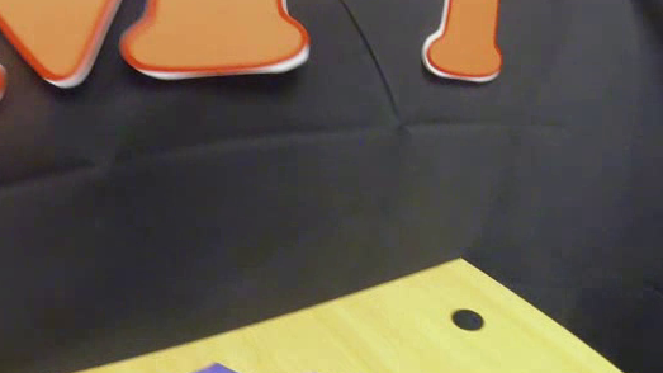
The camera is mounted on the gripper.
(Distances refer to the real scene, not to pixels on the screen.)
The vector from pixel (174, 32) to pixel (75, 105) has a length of 0.103 m.
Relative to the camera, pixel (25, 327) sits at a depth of 0.330 m.
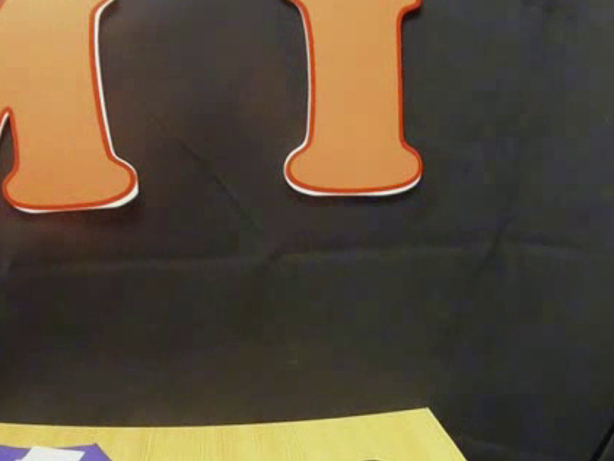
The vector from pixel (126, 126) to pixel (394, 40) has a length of 0.301 m.
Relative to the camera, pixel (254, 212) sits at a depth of 0.499 m.
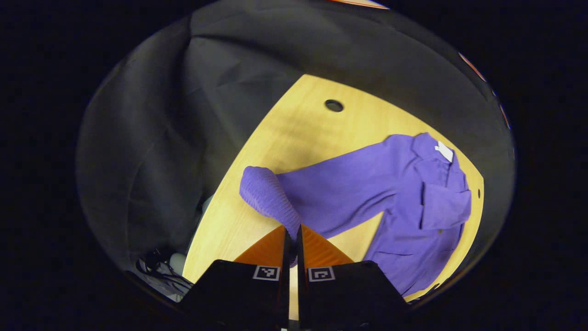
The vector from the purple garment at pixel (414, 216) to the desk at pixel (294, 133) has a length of 0.320 m.
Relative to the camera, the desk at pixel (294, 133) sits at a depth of 0.284 m.
